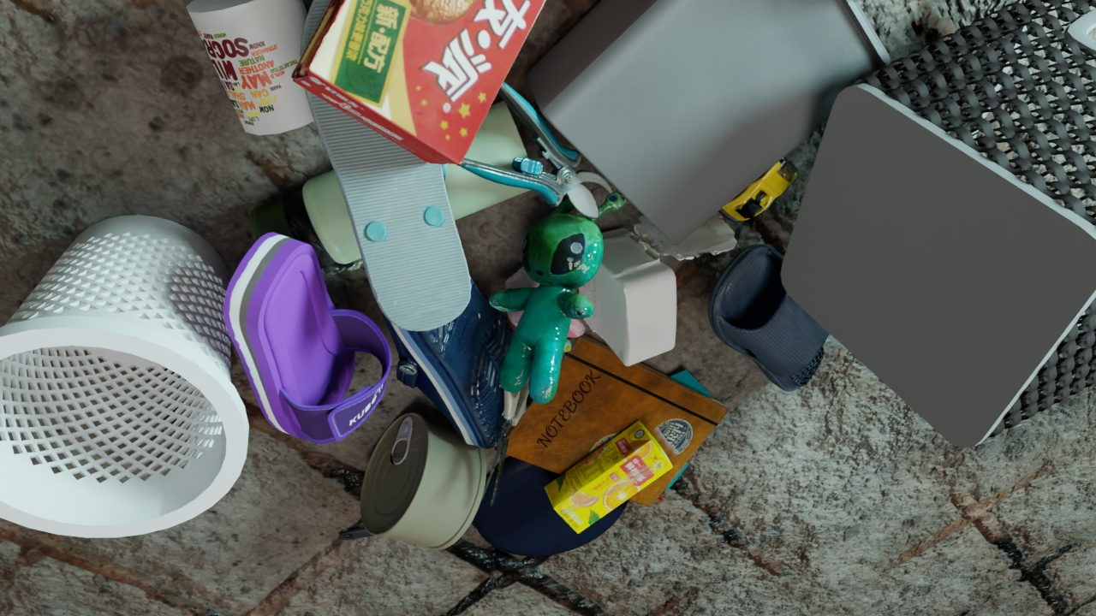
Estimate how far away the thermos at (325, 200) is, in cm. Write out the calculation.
Opposite edges: (254, 235), (517, 130)
Actual size parallel to the image plane ≈ 23.4 cm
Apparent size = √((517 − 254)² + (235 − 130)²) = 283 px
Focal length ≈ 790 px
Distance from the camera = focal length × actual size ÷ apparent size = 790 × 23.4 ÷ 283 = 65.3 cm
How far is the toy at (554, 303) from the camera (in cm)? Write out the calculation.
Opposite edges: (585, 216), (502, 388)
Actual size parallel to the image plane ≈ 16.8 cm
Apparent size = √((585 − 502)² + (388 − 216)²) = 191 px
Distance from the camera = focal length × actual size ÷ apparent size = 790 × 16.8 ÷ 191 = 69.5 cm
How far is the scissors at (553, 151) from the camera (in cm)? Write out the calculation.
Opposite edges: (503, 83), (619, 209)
Actual size parallel to the image plane ≈ 13.1 cm
Apparent size = √((619 − 503)² + (209 − 83)²) = 171 px
Distance from the camera = focal length × actual size ÷ apparent size = 790 × 13.1 ÷ 171 = 60.5 cm
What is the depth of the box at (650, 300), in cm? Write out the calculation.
Opposite edges: (718, 216), (626, 366)
Actual size parallel to the image plane ≈ 16.6 cm
Apparent size = √((718 − 626)² + (366 − 216)²) = 176 px
Distance from the camera = focal length × actual size ÷ apparent size = 790 × 16.6 ÷ 176 = 74.5 cm
